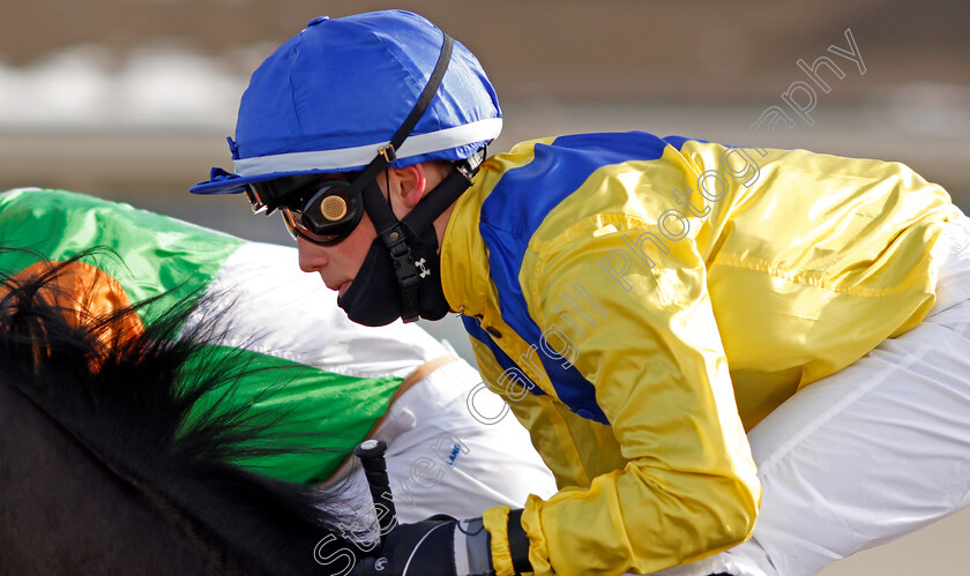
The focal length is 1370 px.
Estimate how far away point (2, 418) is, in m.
1.04
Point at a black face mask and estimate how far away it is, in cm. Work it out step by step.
Position in the image: (386, 288)
Edges: (344, 309), (440, 262)
Span in the image = √((440 - 344)² + (309 - 262)²) = 107 px
Physical span ≈ 10.4 cm
Depth = focal length × physical span / span in the image = 1370 × 10.4 / 107 = 133.2 cm
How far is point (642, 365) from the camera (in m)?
1.13
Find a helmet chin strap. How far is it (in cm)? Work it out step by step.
Position in the image: (415, 227)
Edges: (401, 316), (478, 152)
Span in the image = √((478 - 401)² + (316 - 152)²) = 181 px
Physical span ≈ 17.5 cm
Depth = focal length × physical span / span in the image = 1370 × 17.5 / 181 = 132.5 cm
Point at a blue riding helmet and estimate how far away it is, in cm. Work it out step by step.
Position in the image: (355, 103)
Edges: (191, 188), (484, 73)
Span in the image = √((484 - 191)² + (188 - 73)²) = 315 px
Physical span ≈ 29.7 cm
Depth = focal length × physical span / span in the image = 1370 × 29.7 / 315 = 129.2 cm
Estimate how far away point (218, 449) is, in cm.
110.7
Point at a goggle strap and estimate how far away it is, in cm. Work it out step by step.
Position in the image: (397, 139)
Edges: (367, 212), (450, 37)
Span in the image = √((450 - 367)² + (212 - 37)²) = 194 px
Physical span ≈ 18.5 cm
Depth = focal length × physical span / span in the image = 1370 × 18.5 / 194 = 130.6 cm
